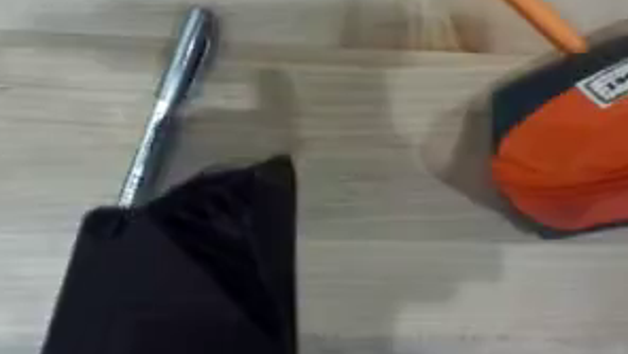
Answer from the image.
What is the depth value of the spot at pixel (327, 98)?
36.1 centimetres
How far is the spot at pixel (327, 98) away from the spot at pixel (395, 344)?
12.3 centimetres
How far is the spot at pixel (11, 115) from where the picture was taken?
34.3 centimetres
